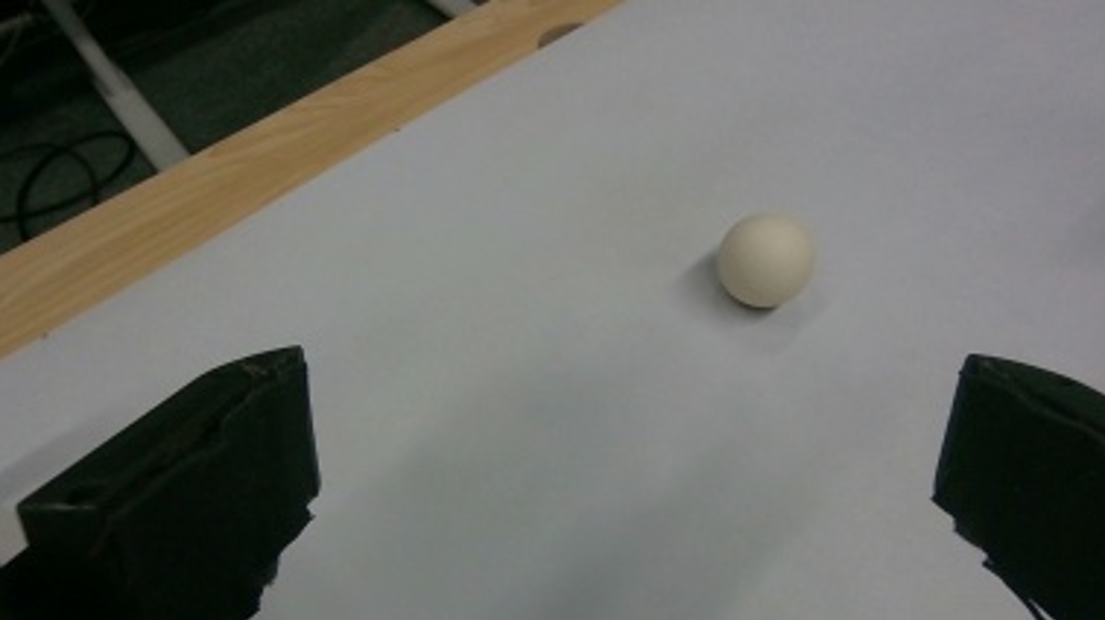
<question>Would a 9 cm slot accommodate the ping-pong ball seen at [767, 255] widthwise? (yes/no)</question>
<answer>Yes.</answer>
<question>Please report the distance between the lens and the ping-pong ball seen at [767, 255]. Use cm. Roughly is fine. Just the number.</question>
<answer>26</answer>
